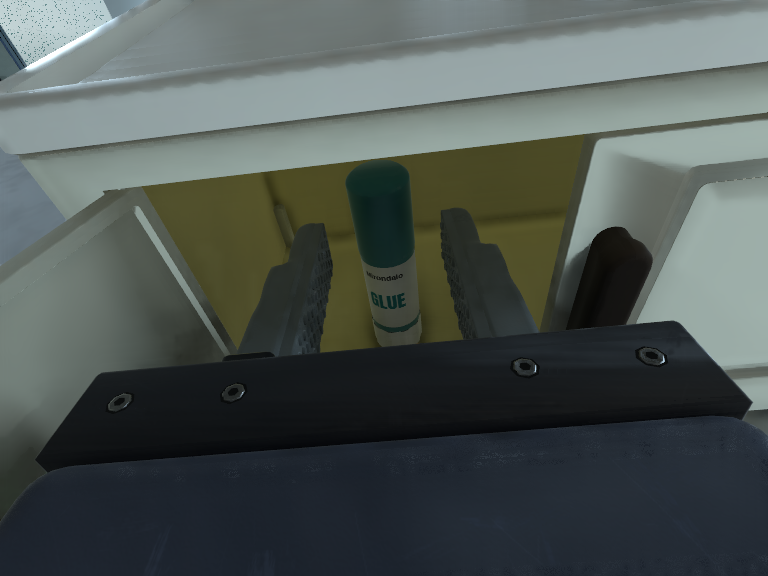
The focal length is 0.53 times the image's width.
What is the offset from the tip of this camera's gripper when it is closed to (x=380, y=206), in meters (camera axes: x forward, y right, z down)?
(-0.008, -0.002, -0.011)

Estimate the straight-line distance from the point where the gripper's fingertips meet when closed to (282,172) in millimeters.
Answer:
123

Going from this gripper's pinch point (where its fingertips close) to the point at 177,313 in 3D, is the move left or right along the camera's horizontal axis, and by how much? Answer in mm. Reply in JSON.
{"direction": "left", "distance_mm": 59}

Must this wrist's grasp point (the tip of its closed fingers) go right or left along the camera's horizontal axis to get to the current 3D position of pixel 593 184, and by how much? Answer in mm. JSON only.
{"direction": "right", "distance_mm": 49}

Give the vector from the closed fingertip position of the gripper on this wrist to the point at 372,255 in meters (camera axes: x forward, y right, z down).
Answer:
(0.010, -0.005, 0.006)

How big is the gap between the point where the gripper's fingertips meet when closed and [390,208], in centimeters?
1.2

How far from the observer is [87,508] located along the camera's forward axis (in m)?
0.058

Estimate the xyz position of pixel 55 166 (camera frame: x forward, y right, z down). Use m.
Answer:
(0.092, -0.072, -0.027)

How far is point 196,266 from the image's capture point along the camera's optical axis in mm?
164

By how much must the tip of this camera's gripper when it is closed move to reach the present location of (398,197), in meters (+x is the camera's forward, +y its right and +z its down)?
(-0.007, 0.005, -0.014)

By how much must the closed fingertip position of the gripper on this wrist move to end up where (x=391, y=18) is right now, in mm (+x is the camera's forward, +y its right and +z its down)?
(-48, 2, -55)

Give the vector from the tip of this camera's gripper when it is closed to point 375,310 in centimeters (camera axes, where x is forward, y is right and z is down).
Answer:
(3.9, -0.4, 3.0)

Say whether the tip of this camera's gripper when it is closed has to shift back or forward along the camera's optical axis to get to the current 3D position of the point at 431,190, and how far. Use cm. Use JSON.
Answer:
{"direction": "forward", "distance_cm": 10.5}

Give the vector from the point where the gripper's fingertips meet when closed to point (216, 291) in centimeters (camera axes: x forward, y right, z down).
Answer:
(1.6, -7.2, 2.1)

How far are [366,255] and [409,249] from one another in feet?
0.060

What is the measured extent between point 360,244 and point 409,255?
0.022m

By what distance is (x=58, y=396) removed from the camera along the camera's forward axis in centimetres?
9.3

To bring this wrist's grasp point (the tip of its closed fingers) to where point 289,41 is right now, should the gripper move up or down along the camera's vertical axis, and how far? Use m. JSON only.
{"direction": "up", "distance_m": 0.045}

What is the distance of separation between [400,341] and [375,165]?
3.56 inches

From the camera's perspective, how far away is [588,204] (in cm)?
10.2
